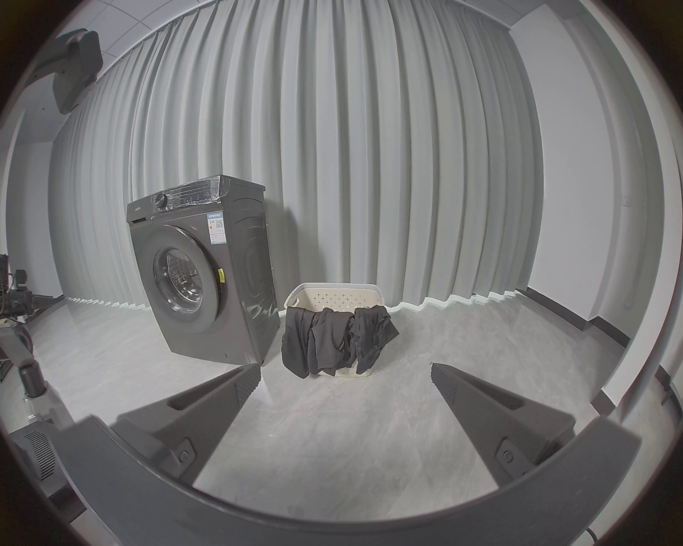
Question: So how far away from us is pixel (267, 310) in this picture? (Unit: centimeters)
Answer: approx. 91.8 centimeters

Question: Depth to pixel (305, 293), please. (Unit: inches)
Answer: approx. 34.6 inches

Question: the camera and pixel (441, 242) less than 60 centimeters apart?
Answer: no

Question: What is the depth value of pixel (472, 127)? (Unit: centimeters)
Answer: approx. 90.7 centimeters

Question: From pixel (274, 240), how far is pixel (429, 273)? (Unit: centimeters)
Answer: approx. 107.4 centimeters

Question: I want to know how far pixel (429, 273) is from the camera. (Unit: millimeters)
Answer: approx. 1252 millimeters

